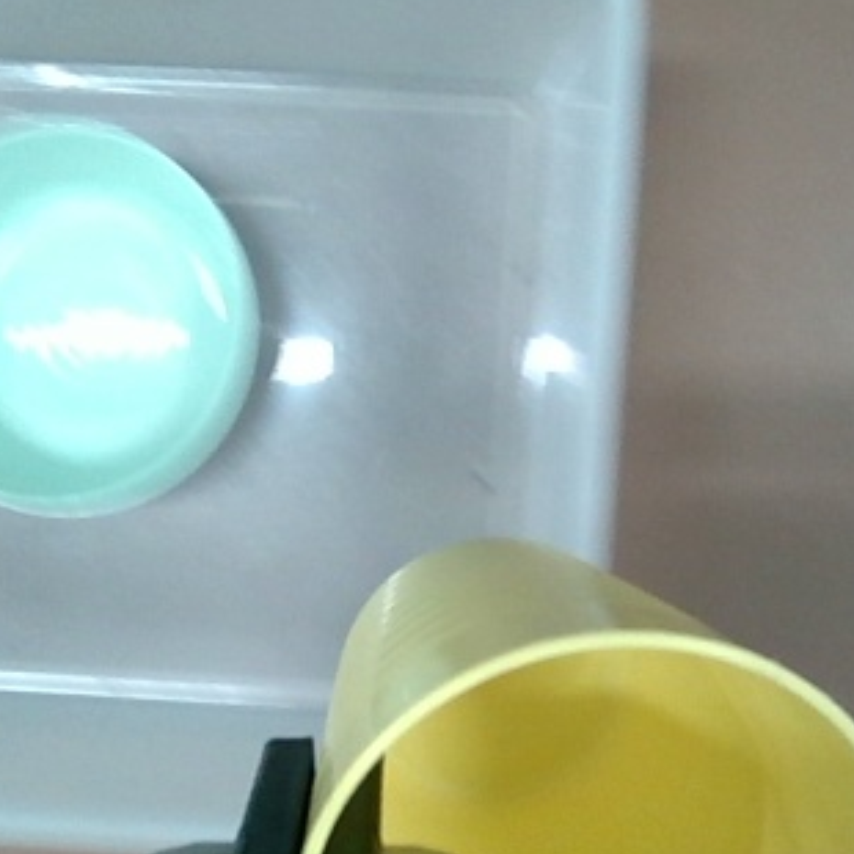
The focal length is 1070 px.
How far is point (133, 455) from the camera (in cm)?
37.4
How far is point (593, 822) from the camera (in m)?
0.19
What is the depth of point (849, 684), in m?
0.37
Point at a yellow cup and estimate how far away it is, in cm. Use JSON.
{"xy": [563, 731], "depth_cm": 19.7}
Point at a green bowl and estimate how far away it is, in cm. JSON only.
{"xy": [56, 279], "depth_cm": 37.0}
